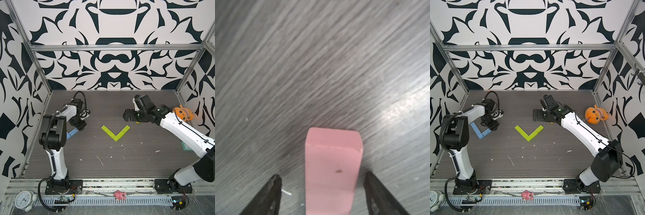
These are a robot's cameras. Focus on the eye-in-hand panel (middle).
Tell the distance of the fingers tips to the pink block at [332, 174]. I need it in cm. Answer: 3.0
